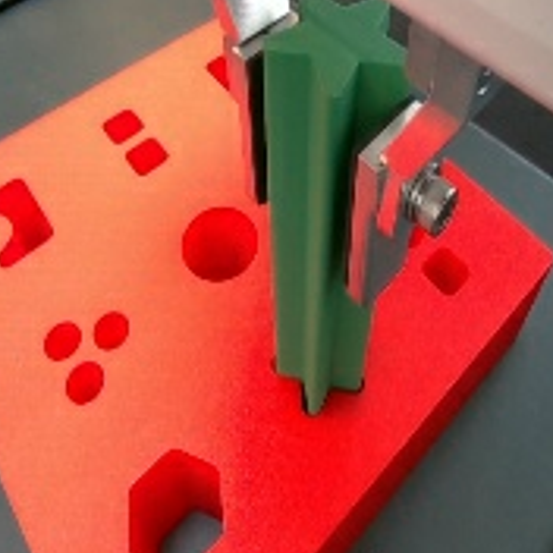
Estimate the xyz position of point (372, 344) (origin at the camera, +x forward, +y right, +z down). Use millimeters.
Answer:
(205, 41, 22)

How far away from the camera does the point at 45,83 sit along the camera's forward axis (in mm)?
376

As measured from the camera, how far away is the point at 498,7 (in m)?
0.069

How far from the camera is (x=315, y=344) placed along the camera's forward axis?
0.169 m

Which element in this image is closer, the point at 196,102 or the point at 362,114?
the point at 362,114

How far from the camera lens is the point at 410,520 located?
218mm

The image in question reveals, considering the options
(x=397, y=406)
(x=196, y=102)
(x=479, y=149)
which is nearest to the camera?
(x=397, y=406)

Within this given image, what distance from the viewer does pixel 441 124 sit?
0.106 m

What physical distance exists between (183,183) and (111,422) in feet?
0.330

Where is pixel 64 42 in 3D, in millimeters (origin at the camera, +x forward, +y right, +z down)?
(401, -167, -138)

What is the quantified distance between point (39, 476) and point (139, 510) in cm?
3.8

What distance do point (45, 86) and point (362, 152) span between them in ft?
1.086

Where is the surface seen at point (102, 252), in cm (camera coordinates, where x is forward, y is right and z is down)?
(23.2, -8.1, -0.8)

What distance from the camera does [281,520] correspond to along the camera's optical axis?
6.74 inches

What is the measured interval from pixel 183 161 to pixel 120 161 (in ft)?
0.108

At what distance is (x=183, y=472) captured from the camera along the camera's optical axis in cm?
19.7

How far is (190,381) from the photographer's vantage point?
0.198m

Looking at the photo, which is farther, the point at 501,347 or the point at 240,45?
the point at 501,347

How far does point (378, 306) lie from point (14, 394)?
153 millimetres

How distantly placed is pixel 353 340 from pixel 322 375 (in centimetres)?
1.5

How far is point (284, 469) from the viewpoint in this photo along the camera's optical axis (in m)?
0.180

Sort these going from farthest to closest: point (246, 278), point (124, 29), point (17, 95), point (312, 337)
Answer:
1. point (124, 29)
2. point (17, 95)
3. point (246, 278)
4. point (312, 337)

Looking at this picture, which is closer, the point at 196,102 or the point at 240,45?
the point at 240,45
